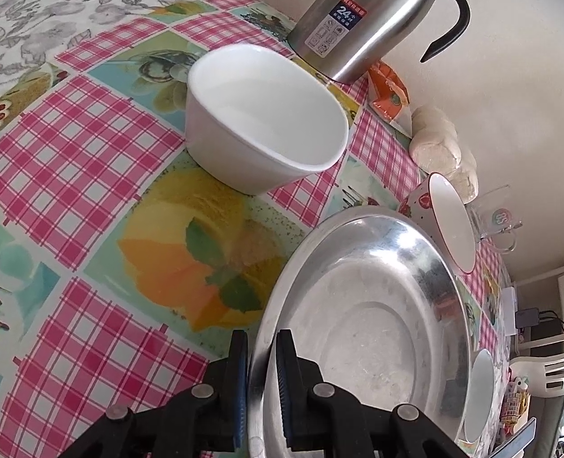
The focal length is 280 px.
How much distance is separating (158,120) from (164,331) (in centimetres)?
15.2

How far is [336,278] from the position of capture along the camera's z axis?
0.572 ft

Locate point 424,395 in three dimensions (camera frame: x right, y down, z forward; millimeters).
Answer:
(132, 141, 188)

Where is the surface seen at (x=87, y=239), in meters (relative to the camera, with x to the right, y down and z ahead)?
(-0.111, 0.003, 0.131)

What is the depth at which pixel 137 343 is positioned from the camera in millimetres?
125

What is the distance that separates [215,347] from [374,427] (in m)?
0.110

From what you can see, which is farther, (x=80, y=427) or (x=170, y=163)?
(x=170, y=163)

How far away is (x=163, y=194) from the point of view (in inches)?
6.54

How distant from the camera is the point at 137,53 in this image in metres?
0.197

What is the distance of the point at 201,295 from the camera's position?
0.513 ft

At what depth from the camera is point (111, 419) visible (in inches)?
1.99

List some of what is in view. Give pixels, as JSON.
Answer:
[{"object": "thermos", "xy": [354, 14]}]

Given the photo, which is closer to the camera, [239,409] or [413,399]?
[239,409]

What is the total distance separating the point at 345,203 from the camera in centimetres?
25.6

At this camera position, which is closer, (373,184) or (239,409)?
(239,409)

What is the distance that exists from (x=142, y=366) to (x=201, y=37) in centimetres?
32.0

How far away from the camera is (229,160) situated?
160mm

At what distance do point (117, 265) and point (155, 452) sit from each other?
11.8cm
